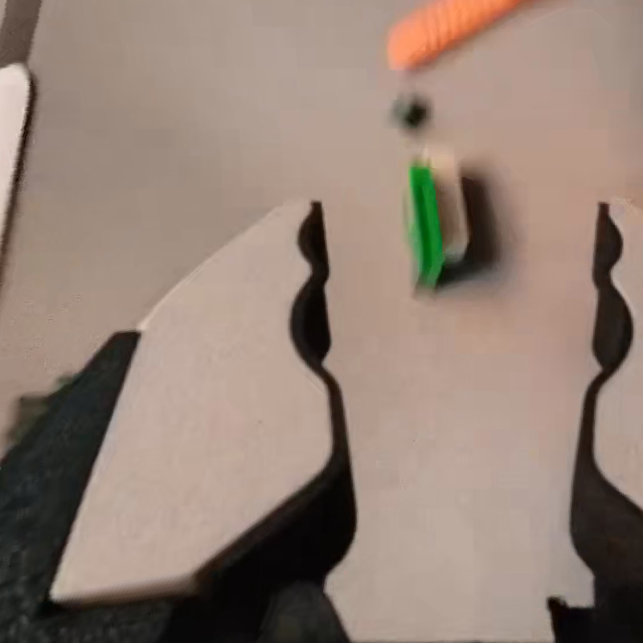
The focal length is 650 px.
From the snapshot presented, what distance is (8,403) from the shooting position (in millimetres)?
379

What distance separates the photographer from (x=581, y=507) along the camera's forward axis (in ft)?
0.246

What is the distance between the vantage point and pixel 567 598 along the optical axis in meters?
0.171

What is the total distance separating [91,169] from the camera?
0.365 meters

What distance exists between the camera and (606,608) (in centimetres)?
7.5

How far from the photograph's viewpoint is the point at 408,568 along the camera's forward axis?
0.206 m
